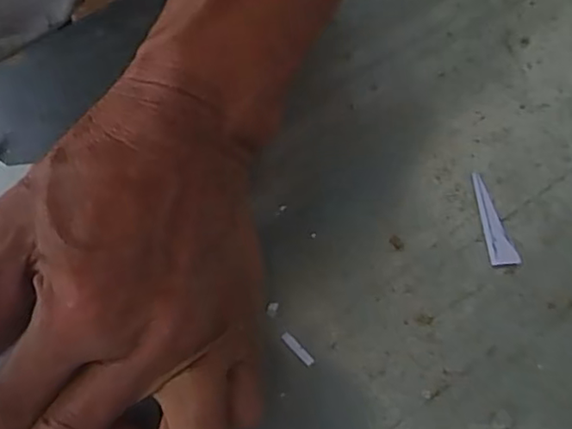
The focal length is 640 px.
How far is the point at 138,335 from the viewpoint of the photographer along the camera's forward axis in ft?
0.62

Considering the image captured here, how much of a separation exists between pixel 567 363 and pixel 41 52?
25.8 centimetres

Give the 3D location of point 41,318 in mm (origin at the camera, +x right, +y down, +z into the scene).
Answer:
(-71, 30, 185)

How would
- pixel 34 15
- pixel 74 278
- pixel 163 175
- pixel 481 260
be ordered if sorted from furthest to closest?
pixel 34 15
pixel 481 260
pixel 163 175
pixel 74 278

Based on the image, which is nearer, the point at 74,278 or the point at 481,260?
the point at 74,278

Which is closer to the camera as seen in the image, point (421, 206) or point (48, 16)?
point (421, 206)

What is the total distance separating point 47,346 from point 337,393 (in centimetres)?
10.5

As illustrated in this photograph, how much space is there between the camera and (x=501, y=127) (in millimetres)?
276

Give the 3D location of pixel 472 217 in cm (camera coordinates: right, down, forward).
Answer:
(7.6, 0.1, 26.1)

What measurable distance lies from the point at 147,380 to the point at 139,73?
10.3 centimetres

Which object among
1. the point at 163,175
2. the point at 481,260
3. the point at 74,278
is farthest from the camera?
the point at 481,260

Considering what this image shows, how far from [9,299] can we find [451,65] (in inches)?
8.16

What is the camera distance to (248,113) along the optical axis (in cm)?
22.6

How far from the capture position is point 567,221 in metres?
0.26

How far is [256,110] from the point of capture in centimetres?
22.8

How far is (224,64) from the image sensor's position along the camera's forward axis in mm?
217

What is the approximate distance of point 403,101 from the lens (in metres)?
0.28

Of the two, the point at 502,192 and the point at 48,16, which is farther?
the point at 48,16

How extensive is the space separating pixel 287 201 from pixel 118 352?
0.10m

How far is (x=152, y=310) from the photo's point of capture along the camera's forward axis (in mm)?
186

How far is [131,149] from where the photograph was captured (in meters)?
0.21

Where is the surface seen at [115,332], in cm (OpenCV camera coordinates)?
(-4.9, 3.4, 18.3)
